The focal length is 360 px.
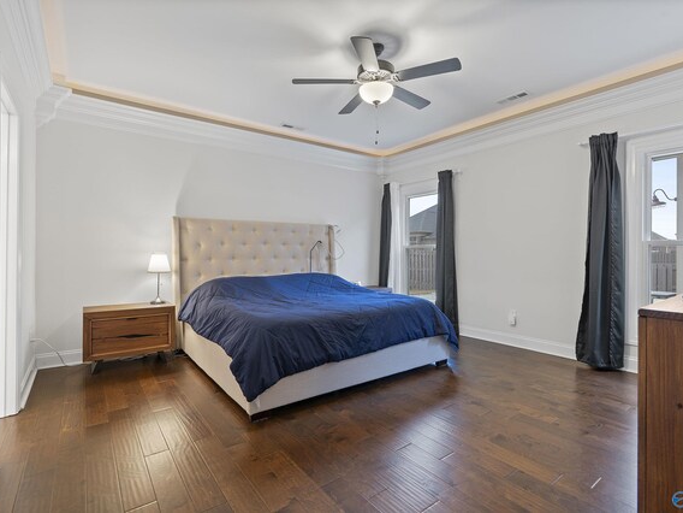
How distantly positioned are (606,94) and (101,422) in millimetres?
4827

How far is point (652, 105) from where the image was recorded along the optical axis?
10.2ft

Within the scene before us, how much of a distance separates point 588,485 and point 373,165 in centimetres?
479

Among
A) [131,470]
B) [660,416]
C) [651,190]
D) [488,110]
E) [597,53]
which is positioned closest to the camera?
[660,416]

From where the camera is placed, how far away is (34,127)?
3248 mm

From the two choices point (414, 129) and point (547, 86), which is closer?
point (547, 86)

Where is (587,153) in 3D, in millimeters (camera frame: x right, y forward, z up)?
(2430, 3511, 1015)

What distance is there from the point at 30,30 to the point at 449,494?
3598 millimetres

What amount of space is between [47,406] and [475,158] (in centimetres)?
480

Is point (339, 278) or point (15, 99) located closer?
point (15, 99)

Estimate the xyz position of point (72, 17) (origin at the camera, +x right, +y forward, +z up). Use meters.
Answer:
(-1.75, 2.38, 1.56)

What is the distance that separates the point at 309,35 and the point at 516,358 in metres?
3.47

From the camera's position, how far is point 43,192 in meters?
3.38

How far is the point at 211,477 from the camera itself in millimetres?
1756

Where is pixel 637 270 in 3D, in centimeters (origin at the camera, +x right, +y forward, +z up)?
(272, 326, -13)

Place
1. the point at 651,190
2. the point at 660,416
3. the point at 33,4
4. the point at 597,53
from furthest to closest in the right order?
the point at 651,190 > the point at 597,53 > the point at 33,4 > the point at 660,416

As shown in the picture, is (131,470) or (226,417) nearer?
(131,470)

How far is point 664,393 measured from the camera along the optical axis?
106 centimetres

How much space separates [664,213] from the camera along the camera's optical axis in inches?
125

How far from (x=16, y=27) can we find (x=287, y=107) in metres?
2.16

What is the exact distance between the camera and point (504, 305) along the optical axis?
422 cm

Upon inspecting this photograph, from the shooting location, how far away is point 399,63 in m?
2.91

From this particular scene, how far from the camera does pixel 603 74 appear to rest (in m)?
3.08
